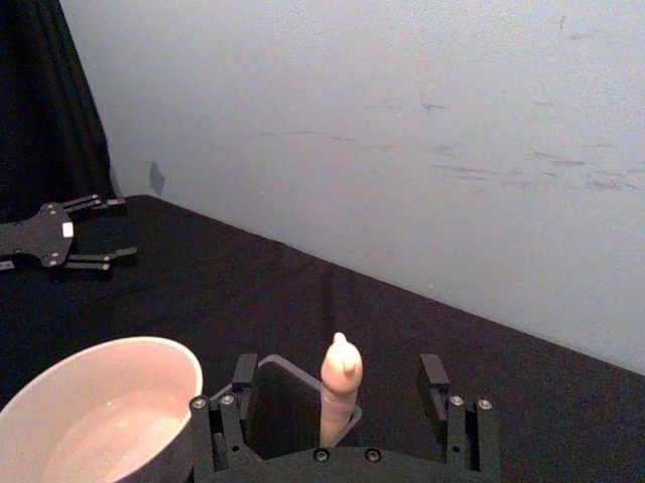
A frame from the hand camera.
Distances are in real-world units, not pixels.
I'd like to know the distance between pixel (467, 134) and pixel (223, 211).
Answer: 0.467 meters or so.
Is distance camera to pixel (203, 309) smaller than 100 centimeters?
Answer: yes
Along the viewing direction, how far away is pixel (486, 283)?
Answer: Pixel (486, 283) sits about 0.430 meters away.
